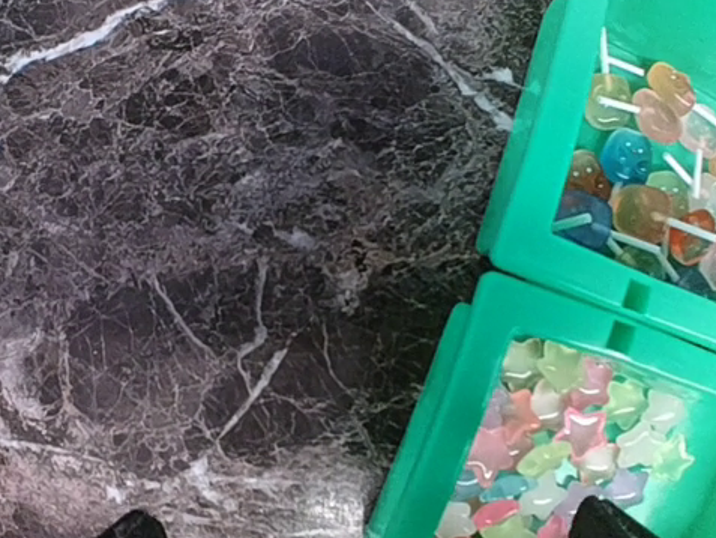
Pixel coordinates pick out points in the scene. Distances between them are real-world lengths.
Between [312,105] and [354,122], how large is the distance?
0.056 ft

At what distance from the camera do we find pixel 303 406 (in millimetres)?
186

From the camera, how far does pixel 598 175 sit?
0.177 metres

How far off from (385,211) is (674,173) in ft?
0.380

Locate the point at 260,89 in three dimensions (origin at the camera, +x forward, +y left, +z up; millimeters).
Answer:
(186, 37, 68)

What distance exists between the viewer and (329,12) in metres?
0.186

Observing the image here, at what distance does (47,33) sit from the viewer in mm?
189

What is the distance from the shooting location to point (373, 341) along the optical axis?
185 millimetres

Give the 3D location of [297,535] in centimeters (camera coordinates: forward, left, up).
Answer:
(18.6, 2.4, -10.6)

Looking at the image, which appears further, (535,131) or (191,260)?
(191,260)

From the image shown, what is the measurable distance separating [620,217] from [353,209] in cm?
10.0

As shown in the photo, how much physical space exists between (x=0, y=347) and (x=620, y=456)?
0.874 feet

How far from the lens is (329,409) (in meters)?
0.186

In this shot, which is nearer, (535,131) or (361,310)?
(535,131)

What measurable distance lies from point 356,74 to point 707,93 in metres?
0.148

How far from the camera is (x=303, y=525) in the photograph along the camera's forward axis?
0.610 feet

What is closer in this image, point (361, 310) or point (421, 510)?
point (421, 510)

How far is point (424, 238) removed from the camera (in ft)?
0.607

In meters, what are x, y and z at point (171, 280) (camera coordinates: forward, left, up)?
(0.187, 0.071, -0.004)

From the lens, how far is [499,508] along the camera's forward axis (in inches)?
6.91
